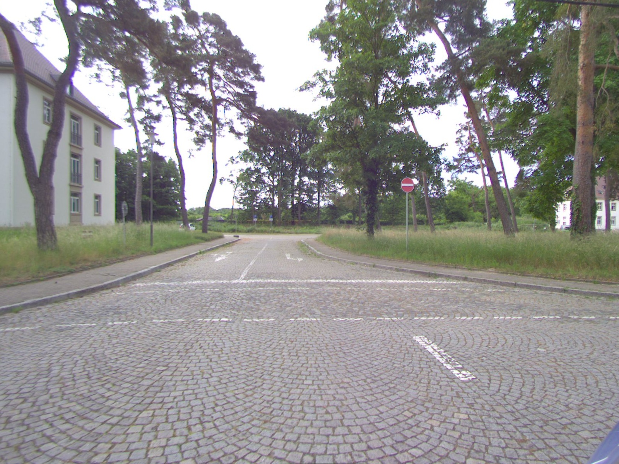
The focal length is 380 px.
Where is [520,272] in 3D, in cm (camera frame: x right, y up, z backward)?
(639, -118, -1139)

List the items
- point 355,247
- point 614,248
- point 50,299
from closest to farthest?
point 50,299 → point 614,248 → point 355,247

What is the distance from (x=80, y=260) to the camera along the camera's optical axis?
41.4ft

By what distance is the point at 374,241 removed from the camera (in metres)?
18.7

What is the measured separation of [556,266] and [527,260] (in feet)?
2.79

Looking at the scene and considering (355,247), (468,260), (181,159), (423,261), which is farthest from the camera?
(181,159)

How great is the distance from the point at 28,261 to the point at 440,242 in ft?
43.6

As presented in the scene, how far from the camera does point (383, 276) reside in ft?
37.3

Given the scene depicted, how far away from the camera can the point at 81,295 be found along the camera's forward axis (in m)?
8.74

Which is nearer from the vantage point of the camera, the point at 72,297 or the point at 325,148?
the point at 72,297

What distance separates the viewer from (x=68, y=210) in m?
35.6

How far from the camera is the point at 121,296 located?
8.30m

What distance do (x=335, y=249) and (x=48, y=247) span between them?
1326 centimetres

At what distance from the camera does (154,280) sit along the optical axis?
1070 centimetres

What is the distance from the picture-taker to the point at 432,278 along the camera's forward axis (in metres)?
11.3

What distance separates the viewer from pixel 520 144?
75.6ft

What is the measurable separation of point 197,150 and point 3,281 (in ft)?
107

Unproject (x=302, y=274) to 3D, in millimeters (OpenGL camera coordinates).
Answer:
(-194, -1228, -11638)

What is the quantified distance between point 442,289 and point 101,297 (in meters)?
7.64

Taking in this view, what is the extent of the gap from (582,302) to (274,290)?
6564mm

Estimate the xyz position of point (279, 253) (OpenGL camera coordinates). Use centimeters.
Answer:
(-150, -105, -1962)

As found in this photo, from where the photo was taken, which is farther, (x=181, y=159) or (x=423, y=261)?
(x=181, y=159)

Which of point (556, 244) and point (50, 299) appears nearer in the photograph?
point (50, 299)
